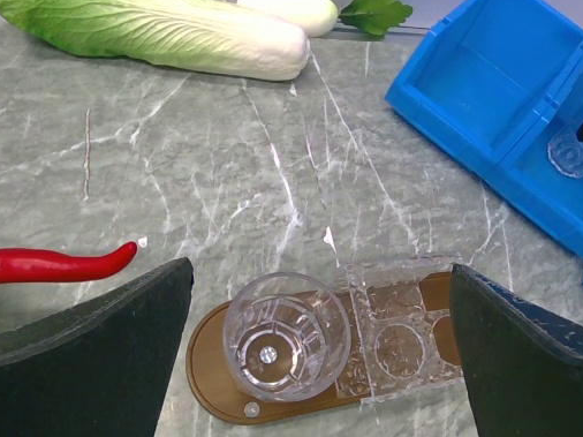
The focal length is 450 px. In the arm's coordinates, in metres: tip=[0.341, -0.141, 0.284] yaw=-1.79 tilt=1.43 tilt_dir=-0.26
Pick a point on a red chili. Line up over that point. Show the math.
Red chili: at (5, 265)
Going straight down, the gripper lands at: (243, 390)
Gap right in the image ≈ -0.152 m
Gap up in the image ≈ 0.047 m
Image right, in the arm's axes = (cos(yaw), sin(yaw)) = (cos(-1.79), sin(-1.79)) = (-0.217, -0.976)
Image up, in the arm's axes = (-sin(yaw), cos(yaw)) = (0.976, -0.217)
Move = gap right * image right + gap up * image up = -0.152 * (-0.217, -0.976) + 0.047 * (0.976, -0.217) = (0.079, 0.138) m
New position = tip + move = (0.341, -0.141) + (0.079, 0.138) = (0.420, -0.003) m
Distance to move = sqrt(0.079^2 + 0.138^2) = 0.159 m
Already lined up (within 0.02 m)? 0.159 >= 0.02, so no
